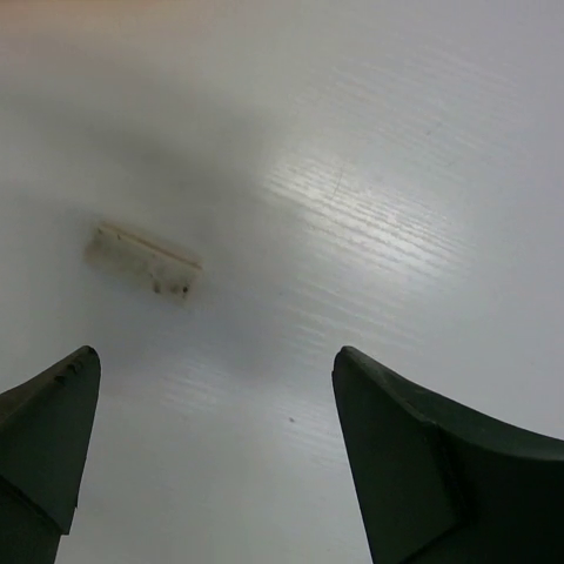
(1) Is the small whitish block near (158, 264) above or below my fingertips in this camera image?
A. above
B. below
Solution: A.
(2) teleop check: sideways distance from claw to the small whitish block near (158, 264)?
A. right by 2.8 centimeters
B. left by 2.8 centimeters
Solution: B.
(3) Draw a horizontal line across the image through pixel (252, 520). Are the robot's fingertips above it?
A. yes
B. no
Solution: A.
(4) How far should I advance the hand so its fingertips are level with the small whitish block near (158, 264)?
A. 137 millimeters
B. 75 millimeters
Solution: B.
